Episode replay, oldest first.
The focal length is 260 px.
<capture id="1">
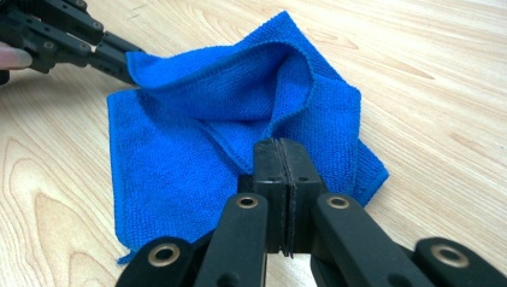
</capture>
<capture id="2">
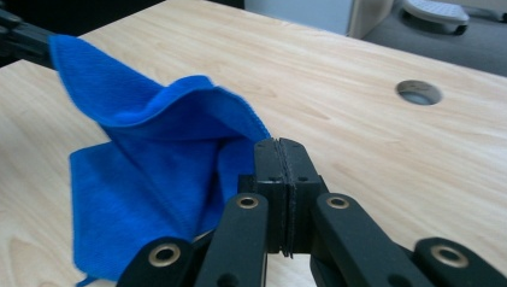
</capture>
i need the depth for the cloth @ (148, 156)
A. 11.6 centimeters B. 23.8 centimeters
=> B. 23.8 centimeters
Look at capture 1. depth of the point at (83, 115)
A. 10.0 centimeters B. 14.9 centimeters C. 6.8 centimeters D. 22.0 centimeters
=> D. 22.0 centimeters
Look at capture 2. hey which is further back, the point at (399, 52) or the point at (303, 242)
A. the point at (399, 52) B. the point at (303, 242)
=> A. the point at (399, 52)
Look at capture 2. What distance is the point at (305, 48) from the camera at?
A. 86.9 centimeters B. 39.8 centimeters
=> B. 39.8 centimeters
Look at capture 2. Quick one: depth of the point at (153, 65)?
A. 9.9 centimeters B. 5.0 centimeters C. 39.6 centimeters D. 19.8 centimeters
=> C. 39.6 centimeters
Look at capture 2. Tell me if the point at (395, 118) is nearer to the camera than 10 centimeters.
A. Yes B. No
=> B. No
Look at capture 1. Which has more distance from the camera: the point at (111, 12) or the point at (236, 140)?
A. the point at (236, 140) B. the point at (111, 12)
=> B. the point at (111, 12)
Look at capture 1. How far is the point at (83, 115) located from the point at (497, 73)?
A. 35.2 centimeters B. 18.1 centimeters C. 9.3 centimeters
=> A. 35.2 centimeters
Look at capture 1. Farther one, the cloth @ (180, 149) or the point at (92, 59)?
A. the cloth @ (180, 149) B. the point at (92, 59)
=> B. the point at (92, 59)
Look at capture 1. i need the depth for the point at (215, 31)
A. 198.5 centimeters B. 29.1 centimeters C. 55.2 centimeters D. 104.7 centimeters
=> B. 29.1 centimeters
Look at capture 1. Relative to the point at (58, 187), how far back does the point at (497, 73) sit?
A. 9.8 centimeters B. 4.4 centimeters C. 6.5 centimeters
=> B. 4.4 centimeters
